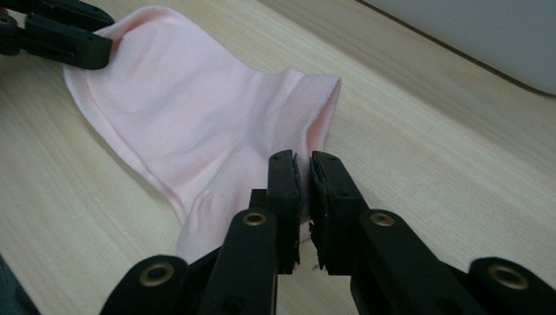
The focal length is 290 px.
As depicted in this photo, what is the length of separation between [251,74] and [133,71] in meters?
0.07

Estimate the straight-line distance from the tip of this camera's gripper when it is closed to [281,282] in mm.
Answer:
57

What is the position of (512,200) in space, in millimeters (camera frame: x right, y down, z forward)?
(118, 22, 142)

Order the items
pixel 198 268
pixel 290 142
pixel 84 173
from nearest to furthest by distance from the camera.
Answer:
pixel 198 268 < pixel 290 142 < pixel 84 173

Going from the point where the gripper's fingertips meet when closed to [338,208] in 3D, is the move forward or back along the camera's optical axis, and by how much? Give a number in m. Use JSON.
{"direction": "back", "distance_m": 0.038}

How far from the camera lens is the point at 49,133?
17.3 cm

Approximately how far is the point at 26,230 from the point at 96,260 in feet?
0.15

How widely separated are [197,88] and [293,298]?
12.6 centimetres

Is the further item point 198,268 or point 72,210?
point 72,210

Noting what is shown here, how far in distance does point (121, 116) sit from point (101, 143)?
2.0 centimetres

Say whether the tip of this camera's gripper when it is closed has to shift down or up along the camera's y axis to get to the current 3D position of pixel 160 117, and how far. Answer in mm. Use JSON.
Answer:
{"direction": "up", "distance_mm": 30}

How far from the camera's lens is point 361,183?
0.491 feet

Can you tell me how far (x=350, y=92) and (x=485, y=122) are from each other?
0.250ft

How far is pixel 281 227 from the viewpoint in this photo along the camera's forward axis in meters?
0.08

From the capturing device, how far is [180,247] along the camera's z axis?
0.13 metres

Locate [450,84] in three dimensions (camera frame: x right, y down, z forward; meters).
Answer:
(0.103, -0.043, 0.169)

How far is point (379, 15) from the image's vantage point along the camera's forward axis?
0.19 metres

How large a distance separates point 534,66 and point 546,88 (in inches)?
0.62

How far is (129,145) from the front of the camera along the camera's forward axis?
0.16 m

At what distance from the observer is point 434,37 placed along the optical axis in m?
0.18

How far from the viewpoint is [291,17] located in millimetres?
196

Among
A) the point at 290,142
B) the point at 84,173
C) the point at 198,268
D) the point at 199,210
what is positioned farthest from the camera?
the point at 84,173

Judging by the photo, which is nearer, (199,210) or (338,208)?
(338,208)

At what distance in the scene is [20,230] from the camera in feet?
0.49

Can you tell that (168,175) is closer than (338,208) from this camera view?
No

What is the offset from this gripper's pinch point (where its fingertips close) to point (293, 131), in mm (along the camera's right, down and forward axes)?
(-3, -17, 1)

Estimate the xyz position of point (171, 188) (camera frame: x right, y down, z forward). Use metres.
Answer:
(-0.055, 0.016, 0.146)
